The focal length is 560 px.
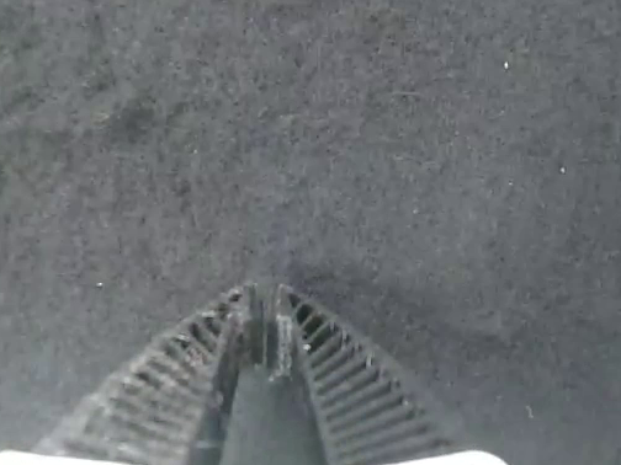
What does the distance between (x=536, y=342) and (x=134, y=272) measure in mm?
108

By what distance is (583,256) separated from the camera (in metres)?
0.152

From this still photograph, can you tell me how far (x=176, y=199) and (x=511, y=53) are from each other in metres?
0.099

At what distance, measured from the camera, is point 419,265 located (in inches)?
5.89

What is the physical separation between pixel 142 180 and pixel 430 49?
86mm

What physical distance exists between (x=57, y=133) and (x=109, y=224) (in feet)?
0.091

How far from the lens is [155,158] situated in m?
0.149

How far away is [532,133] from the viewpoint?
15.2 cm

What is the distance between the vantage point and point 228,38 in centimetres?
14.9

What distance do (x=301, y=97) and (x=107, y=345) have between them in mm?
83

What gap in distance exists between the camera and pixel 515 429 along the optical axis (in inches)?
5.91

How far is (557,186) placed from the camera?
0.152 metres

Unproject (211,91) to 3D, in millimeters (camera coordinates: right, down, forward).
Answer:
(-27, -38, 149)

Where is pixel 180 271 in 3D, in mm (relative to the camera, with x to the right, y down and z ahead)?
(-35, 10, 148)

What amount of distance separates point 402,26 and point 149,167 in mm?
78

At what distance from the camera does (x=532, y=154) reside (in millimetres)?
152

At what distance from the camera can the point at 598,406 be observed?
0.151m

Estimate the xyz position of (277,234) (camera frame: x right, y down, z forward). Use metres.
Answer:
(-0.009, 0.000, 0.149)
